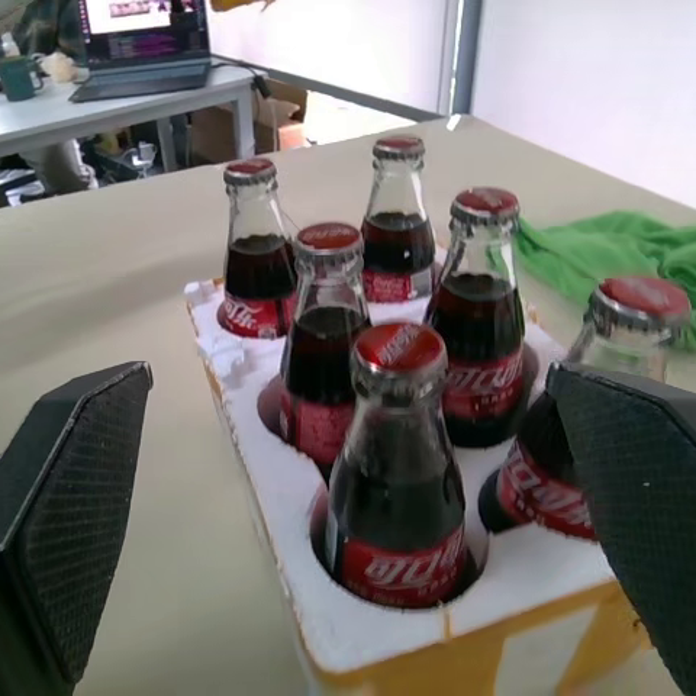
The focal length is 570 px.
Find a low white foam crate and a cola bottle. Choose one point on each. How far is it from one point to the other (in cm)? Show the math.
Low white foam crate: at (545, 624), depth ≈ 18.8 cm
Cola bottle: at (474, 311), depth ≈ 25.2 cm
Gap in the image plane ≈ 10.8 cm
Depth gap = 25.2 − 18.8 = 6.4 cm
Total distance = √(gap in the image plane² + depth gap²) = √(10.8² + 6.4²) = 12.6 cm
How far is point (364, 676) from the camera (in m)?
0.171
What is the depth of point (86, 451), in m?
0.073
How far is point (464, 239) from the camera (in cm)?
24.4
